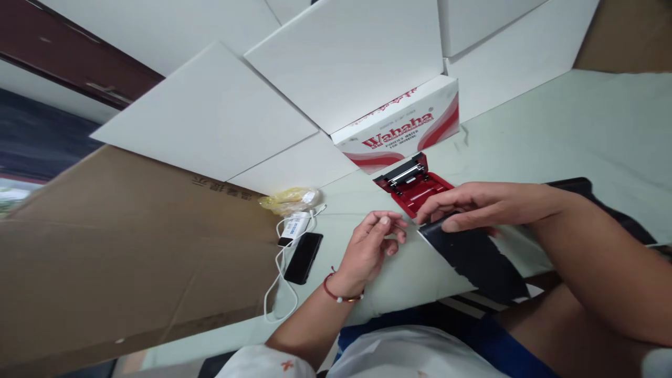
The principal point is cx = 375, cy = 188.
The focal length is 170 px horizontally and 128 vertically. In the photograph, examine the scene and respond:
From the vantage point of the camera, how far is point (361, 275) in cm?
22.0

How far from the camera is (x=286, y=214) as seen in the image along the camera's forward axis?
56.2 cm

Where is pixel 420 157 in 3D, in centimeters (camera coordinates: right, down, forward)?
(8.9, -8.2, 32.6)

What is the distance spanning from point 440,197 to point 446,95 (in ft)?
1.189

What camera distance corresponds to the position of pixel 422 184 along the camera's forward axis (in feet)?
1.316

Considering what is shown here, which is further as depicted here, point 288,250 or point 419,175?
point 288,250

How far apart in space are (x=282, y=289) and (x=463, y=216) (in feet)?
1.854

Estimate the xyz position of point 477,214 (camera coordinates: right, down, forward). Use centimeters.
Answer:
(10.3, 3.3, 16.6)

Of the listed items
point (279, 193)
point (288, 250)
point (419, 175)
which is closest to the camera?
point (419, 175)

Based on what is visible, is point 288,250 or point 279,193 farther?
point 279,193

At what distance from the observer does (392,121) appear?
40.4 centimetres

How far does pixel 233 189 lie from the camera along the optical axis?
51.2cm

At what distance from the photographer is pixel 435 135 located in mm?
489

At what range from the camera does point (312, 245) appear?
0.491 m

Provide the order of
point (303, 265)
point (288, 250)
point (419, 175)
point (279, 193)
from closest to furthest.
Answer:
point (419, 175) < point (303, 265) < point (288, 250) < point (279, 193)

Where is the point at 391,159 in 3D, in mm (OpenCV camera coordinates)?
(51, -121, 509)

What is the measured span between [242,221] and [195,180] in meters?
0.178

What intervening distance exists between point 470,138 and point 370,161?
0.979 feet

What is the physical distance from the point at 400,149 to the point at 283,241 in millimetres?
528

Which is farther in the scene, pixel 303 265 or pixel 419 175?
pixel 303 265

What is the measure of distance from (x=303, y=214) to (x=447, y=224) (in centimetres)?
50.1

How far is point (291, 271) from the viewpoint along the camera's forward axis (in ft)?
1.537

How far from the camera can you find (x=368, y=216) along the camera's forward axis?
0.867 ft
